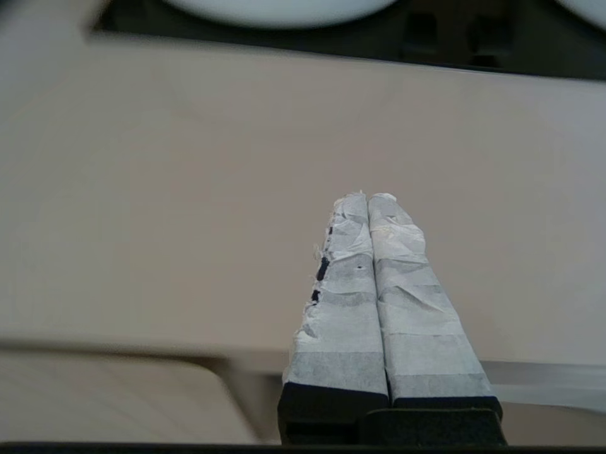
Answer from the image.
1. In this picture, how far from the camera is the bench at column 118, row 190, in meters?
around 0.300 m
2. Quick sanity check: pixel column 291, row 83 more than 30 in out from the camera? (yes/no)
no
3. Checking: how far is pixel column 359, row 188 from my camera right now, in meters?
around 0.303 m
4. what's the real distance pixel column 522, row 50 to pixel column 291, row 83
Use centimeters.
around 25.0 cm
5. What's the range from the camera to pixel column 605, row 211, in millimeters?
around 292 mm
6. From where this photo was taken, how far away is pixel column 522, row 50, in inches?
around 16.3 in
